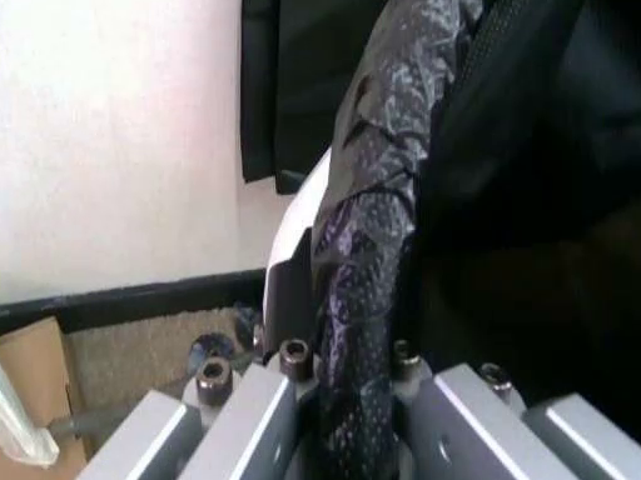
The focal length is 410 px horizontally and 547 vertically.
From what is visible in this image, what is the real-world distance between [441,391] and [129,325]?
50.3 cm

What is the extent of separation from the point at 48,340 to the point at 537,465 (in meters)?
0.489

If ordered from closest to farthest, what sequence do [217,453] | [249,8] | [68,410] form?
[217,453] → [249,8] → [68,410]

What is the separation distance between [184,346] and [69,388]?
140mm

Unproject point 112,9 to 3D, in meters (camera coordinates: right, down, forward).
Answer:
(-0.156, -0.130, 0.295)

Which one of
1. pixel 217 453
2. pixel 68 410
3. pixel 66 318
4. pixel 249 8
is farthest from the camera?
pixel 66 318

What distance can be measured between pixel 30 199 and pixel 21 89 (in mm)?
91

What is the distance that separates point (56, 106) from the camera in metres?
0.320

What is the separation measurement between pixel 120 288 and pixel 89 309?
42 millimetres

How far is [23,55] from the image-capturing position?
290 mm

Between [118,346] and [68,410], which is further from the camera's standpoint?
[118,346]

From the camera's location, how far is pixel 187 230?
45.8cm

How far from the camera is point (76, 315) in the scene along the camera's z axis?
0.468 metres

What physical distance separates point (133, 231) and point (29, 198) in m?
0.101

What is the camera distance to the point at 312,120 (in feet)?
1.208

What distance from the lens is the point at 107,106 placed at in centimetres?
33.6

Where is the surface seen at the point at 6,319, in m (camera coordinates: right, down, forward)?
(-0.356, 0.068, 0.430)

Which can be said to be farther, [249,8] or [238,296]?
[238,296]

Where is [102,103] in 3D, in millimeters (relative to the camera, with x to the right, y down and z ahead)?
(-185, -87, 332)

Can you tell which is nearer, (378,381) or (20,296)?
(378,381)

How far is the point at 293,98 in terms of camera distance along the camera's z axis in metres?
0.347

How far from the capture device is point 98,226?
1.347 ft

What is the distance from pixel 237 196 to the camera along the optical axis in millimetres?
453
